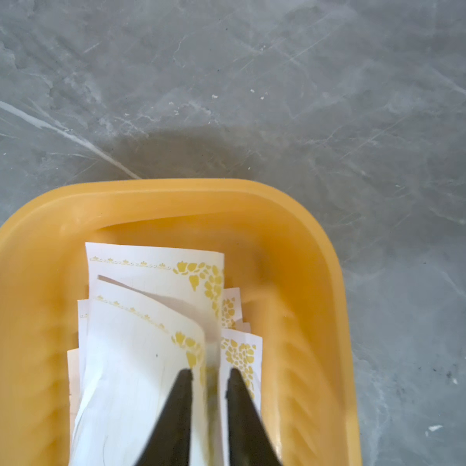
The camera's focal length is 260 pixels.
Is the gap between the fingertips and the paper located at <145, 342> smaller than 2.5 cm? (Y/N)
N

